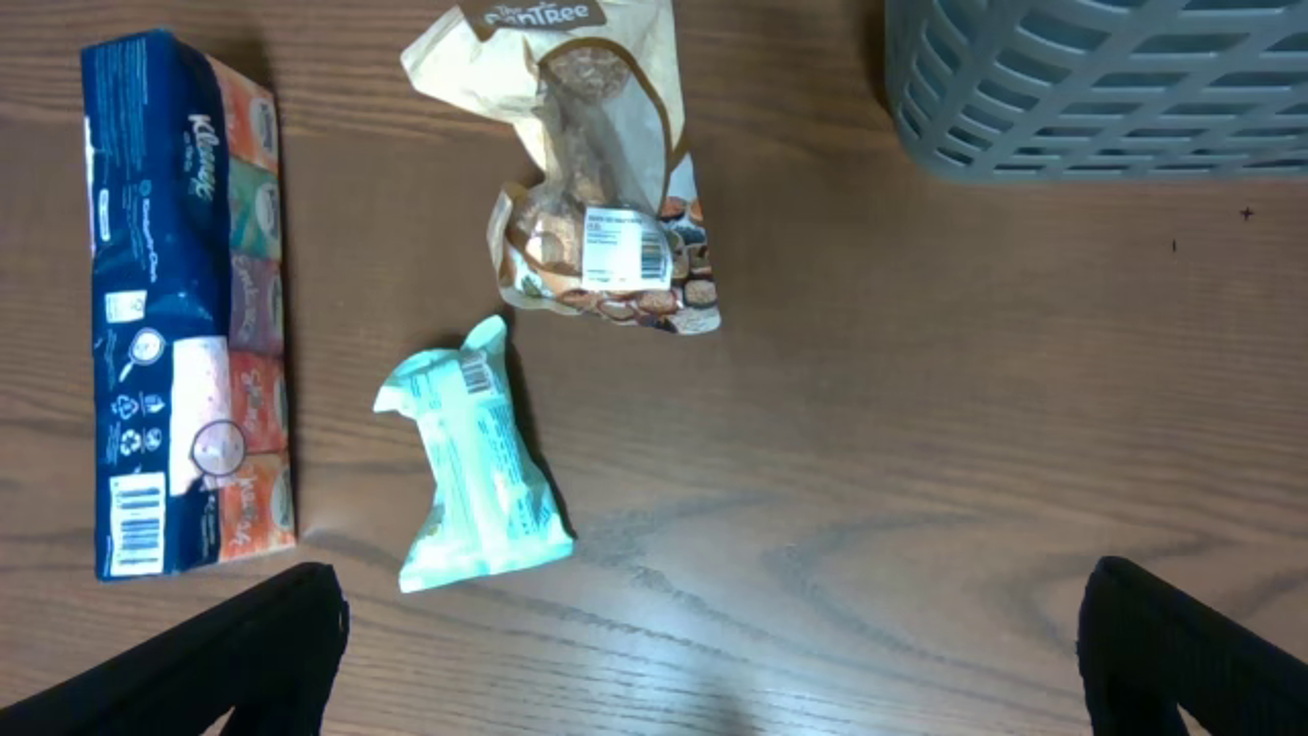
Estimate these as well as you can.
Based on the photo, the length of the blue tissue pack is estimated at 0.259 meters.
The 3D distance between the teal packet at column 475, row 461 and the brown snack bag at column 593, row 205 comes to 0.137 meters.
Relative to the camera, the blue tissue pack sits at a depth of 0.316 meters.
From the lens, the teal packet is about 0.321 meters away.
